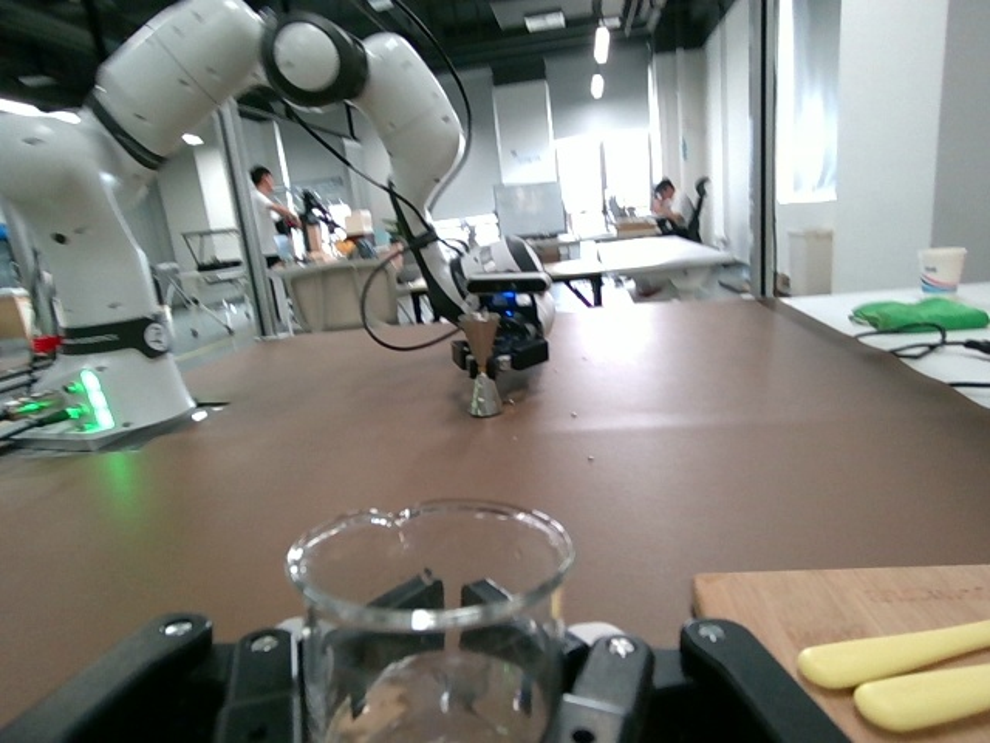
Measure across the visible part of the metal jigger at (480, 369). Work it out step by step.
True size ≈ 12.4 cm
Endpoints: (479, 313), (482, 417)
Apparent size = √((482 − 479)² + (417 − 313)²) = 104 px
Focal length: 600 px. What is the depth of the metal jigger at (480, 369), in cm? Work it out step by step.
Depth = focal length × true size ÷ apparent size = 600 × 12.4 ÷ 104 = 71.5 cm
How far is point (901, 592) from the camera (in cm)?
30.6
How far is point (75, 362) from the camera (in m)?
0.75
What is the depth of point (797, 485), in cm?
46.7
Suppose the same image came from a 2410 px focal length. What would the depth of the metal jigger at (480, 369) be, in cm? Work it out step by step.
Depth = focal length × true size ÷ apparent size = 2410 × 12.4 ÷ 104 = 287.3 cm
